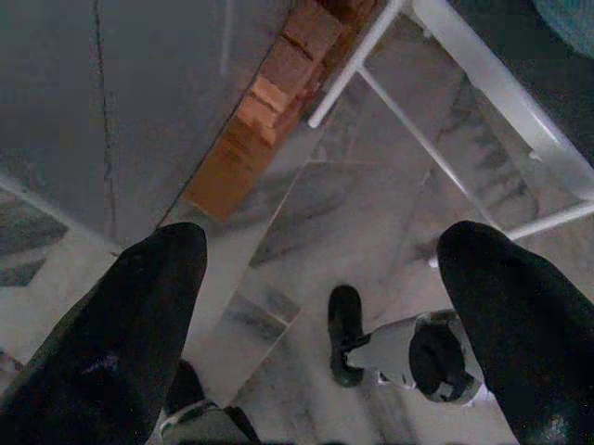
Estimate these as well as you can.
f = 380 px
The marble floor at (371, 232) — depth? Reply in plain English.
The marble floor at (371, 232) sits about 770 millimeters away.

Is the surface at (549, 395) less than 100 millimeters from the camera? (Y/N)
Y

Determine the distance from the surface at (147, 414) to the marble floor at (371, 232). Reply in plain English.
Approximately 723 millimeters.

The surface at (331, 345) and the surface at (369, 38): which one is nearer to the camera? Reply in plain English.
Going with the surface at (369, 38).

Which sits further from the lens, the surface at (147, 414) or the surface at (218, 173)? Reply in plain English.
the surface at (218, 173)

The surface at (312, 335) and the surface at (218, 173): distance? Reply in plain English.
Roughly 347 millimeters.

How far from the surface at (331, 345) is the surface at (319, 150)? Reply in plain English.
Close to 385 millimeters.

